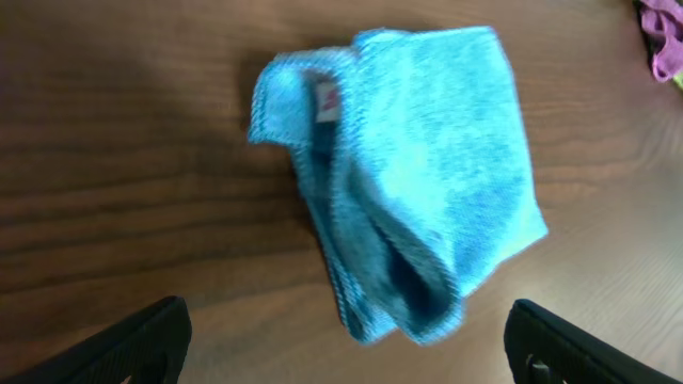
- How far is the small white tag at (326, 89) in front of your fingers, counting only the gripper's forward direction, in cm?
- That'd be 6.9 centimetres.
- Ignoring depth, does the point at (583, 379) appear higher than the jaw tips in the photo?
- No.
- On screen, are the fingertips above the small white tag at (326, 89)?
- No.
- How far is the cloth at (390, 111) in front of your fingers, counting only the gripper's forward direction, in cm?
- That'd be 6.5 centimetres.
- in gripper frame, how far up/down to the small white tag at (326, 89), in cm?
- Move 4.9 centimetres up.
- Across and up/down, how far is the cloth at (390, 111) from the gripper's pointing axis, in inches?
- You'd move 0.7 inches to the right and 1.6 inches up.
